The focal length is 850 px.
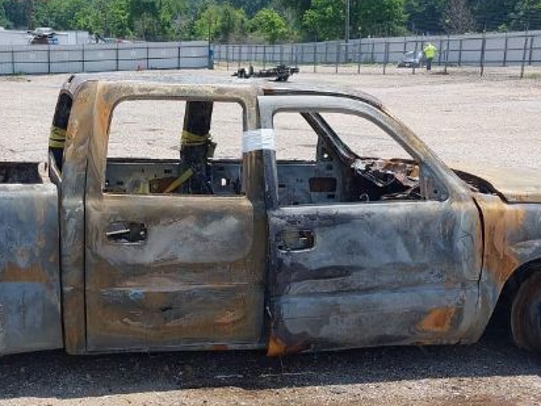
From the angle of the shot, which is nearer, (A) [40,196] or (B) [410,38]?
(A) [40,196]

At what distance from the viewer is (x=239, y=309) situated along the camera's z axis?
491 centimetres

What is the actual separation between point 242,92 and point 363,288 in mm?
1365

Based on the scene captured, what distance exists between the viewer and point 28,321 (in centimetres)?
462

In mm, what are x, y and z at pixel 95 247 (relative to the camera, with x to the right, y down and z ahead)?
(-977, 249, 4646)

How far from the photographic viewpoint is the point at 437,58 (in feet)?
187

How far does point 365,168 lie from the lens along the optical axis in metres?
6.26

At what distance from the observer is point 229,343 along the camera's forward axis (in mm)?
4964

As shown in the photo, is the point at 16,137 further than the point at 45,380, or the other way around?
the point at 16,137

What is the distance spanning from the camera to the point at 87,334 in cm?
471

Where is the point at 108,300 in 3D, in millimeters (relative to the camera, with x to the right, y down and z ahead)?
(-912, 547, 4692)

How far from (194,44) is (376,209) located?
48417 mm

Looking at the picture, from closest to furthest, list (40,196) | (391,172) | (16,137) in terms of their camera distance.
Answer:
1. (40,196)
2. (391,172)
3. (16,137)

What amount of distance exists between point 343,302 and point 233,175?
5.25ft

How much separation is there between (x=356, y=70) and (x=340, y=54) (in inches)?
365

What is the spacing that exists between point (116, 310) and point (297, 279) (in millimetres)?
1059

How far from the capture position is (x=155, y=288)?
474cm

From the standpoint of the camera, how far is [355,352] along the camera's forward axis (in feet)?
18.6

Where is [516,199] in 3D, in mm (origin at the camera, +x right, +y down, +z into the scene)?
(1499, -23, 5390)

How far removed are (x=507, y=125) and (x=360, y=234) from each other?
16413 millimetres

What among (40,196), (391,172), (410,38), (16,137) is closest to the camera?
(40,196)

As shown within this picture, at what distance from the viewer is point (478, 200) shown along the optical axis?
5.30m

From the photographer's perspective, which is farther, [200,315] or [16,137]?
[16,137]
